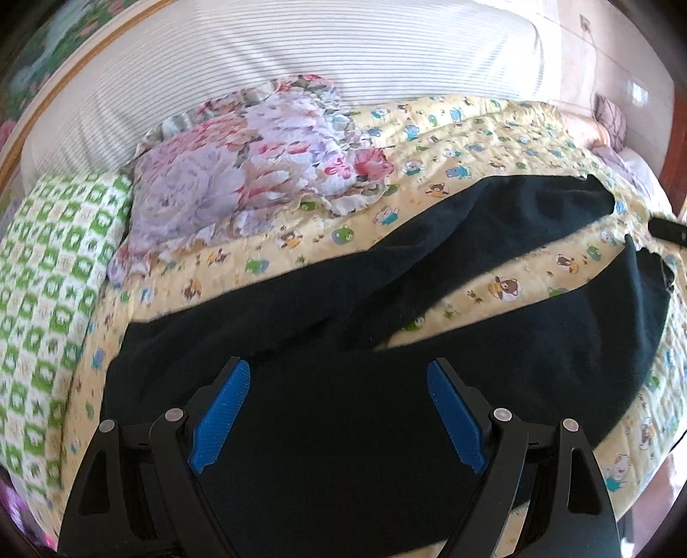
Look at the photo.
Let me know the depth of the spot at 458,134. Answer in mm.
384mm from the camera.
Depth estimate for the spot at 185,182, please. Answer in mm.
Approximately 309mm.
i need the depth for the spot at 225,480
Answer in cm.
About 15cm from the camera.
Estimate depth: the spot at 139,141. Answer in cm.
I'd say 34cm.
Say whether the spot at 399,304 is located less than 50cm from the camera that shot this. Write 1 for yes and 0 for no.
1
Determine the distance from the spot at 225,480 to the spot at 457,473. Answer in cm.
Close to 17cm.
